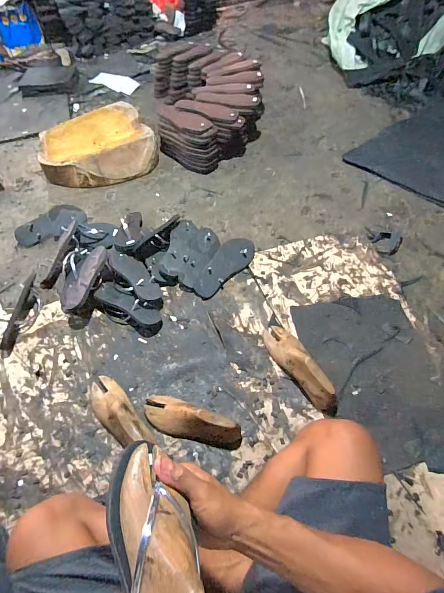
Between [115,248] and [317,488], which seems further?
[115,248]

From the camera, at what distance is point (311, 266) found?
104.4 centimetres

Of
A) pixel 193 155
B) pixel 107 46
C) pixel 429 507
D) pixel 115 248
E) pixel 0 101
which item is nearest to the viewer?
pixel 429 507

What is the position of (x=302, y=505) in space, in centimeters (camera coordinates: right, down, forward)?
(12.4, 32.5, 51.7)

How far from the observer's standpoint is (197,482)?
366mm

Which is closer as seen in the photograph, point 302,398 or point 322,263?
point 302,398

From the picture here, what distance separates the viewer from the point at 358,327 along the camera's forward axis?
0.916 metres

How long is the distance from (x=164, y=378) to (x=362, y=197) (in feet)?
3.051

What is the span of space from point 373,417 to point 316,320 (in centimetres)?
27.4

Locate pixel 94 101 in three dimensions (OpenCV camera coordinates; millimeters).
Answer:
(-643, -971, 1657)

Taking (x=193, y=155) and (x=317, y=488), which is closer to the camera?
(x=317, y=488)

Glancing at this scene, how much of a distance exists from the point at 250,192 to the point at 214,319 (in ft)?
1.854

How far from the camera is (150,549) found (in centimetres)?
29.0

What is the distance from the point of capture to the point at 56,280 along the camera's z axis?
1.001m

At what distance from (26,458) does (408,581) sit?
73.3cm

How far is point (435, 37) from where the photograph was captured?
1.585m

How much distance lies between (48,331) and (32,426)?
0.265 metres

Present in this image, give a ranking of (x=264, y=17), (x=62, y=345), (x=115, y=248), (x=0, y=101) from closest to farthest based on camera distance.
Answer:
1. (x=62, y=345)
2. (x=115, y=248)
3. (x=0, y=101)
4. (x=264, y=17)

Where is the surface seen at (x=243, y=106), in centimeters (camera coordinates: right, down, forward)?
(7.9, -72.8, 131.4)

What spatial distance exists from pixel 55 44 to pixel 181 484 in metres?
2.316

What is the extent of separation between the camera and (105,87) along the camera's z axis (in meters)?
1.701

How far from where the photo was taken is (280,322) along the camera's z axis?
922 mm

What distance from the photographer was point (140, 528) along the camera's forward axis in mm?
305
